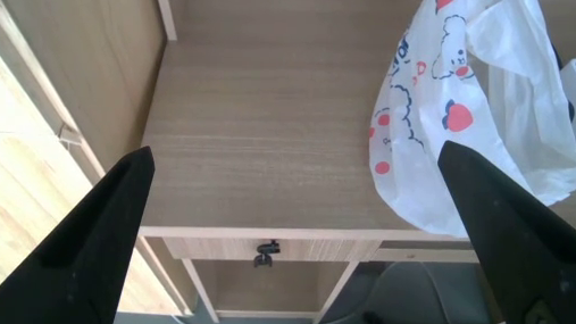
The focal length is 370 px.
- What's the z-distance of the bag near (476, 109) from the camera? No need to be exact. Say it as you would aloud. Answer "none" if you can't see it.
- thirty-seven centimetres
- What's the camera depth reading for the surface at (190, 31)? No need to be exact. Say it as you would aloud.
- sixty-two centimetres
